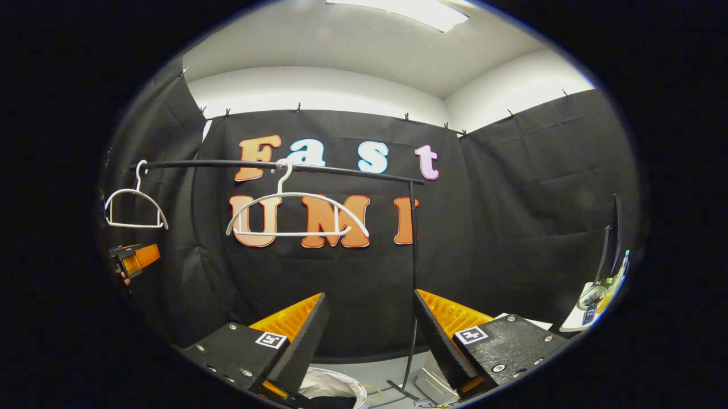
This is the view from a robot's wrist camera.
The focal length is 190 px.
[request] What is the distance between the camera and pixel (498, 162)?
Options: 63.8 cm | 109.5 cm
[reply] 109.5 cm
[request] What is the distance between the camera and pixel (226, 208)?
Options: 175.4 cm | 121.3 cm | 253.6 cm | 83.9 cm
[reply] 83.9 cm
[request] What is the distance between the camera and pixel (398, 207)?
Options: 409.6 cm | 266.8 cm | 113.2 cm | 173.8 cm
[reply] 113.2 cm
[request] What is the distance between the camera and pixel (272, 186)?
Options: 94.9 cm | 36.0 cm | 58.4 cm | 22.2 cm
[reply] 94.9 cm
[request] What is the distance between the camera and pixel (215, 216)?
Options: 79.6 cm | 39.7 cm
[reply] 79.6 cm
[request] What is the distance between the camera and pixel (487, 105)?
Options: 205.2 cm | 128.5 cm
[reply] 128.5 cm
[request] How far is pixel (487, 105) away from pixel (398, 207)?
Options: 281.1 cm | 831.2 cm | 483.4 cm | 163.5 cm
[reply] 163.5 cm
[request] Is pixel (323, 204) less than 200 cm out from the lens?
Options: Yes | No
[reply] Yes
